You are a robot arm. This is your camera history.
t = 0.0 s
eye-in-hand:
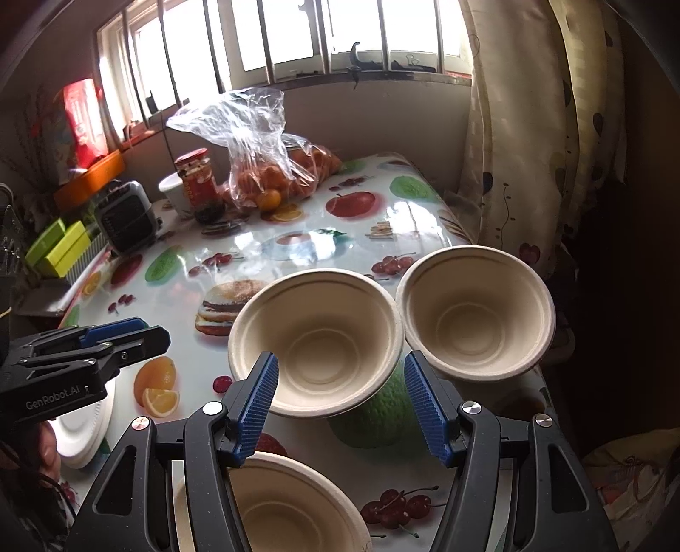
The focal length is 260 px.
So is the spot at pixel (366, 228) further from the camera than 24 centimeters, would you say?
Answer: yes
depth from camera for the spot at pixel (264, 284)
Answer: The depth is 29.9 centimeters.
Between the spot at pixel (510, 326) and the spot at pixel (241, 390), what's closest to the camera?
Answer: The spot at pixel (241, 390), I think.
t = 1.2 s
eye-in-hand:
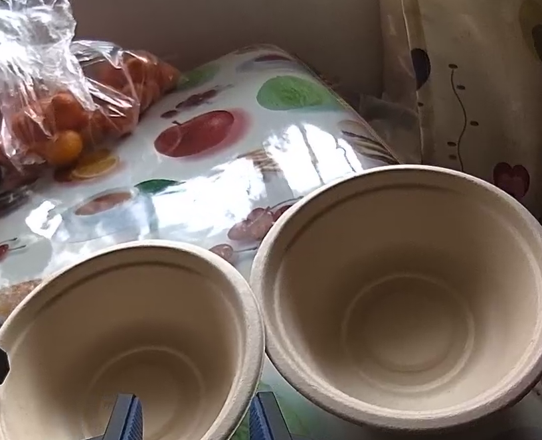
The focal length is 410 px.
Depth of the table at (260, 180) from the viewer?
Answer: About 30.2 centimeters.
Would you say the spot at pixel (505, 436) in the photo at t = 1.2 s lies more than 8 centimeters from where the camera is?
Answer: yes
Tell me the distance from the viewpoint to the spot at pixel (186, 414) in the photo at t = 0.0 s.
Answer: Roughly 19.1 centimeters from the viewpoint.
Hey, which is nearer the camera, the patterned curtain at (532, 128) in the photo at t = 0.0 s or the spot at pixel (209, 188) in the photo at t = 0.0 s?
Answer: The patterned curtain at (532, 128) in the photo at t = 0.0 s, it seems.
